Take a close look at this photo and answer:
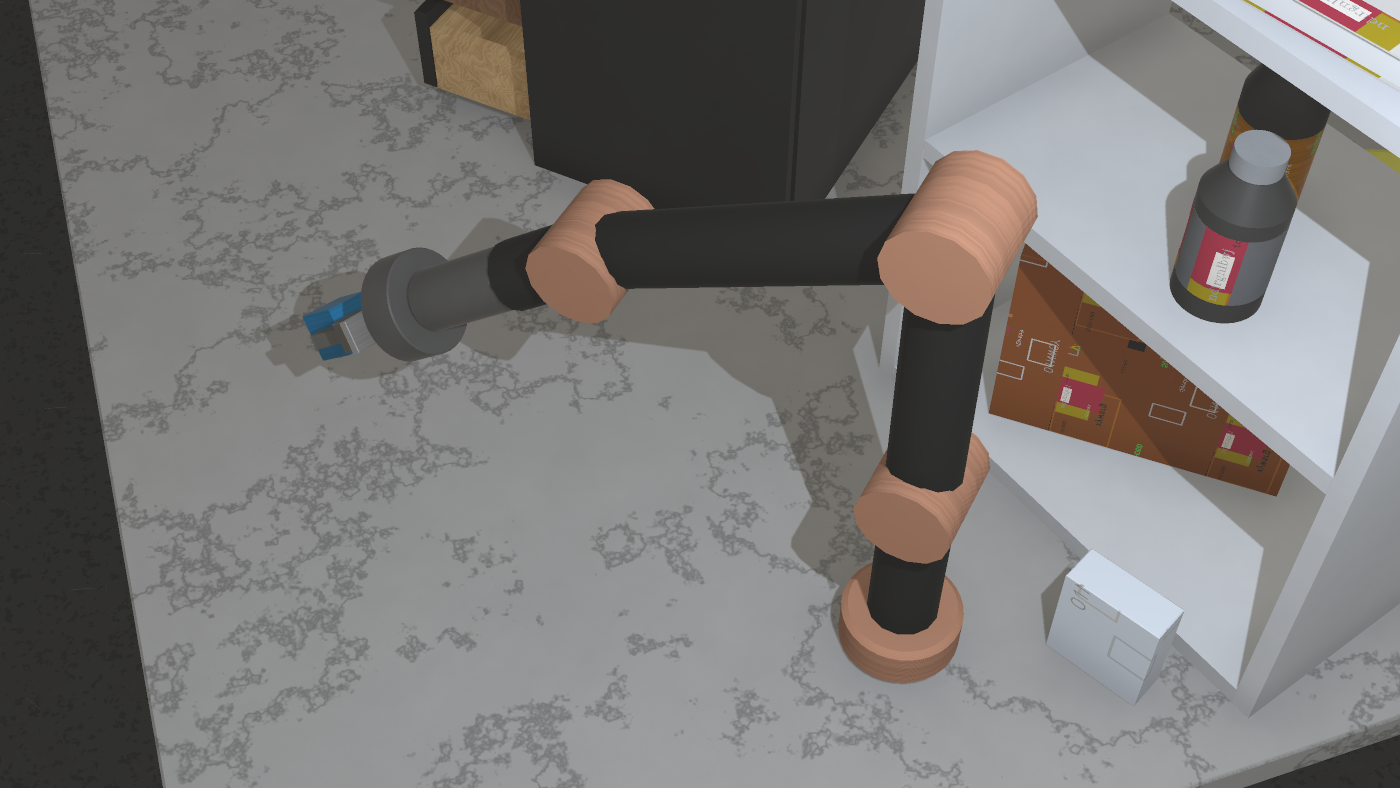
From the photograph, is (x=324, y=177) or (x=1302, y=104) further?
(x=324, y=177)

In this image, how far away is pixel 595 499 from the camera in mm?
1231

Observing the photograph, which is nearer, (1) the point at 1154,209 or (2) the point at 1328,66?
(2) the point at 1328,66

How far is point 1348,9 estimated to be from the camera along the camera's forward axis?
2.730 ft

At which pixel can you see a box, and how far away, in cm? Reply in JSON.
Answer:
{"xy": [1113, 626], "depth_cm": 109.2}

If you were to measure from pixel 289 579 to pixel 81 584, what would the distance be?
0.862 meters

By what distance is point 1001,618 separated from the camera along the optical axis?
1.170 meters

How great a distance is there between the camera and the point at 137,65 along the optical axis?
152.9 cm

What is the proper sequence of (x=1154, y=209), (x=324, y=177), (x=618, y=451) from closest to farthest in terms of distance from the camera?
(x=1154, y=209)
(x=618, y=451)
(x=324, y=177)

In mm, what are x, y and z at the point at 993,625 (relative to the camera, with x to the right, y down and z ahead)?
(193, 152, 1166)

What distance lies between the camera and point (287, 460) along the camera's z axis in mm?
1252

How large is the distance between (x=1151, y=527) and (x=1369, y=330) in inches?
9.22

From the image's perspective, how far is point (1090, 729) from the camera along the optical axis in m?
1.117

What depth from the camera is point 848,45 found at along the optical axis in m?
1.333

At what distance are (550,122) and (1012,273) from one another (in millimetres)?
383

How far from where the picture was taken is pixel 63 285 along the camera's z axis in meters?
2.235

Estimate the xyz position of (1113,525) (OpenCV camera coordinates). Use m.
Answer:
(0.280, 0.089, 1.201)

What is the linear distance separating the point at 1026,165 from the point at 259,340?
58.5cm
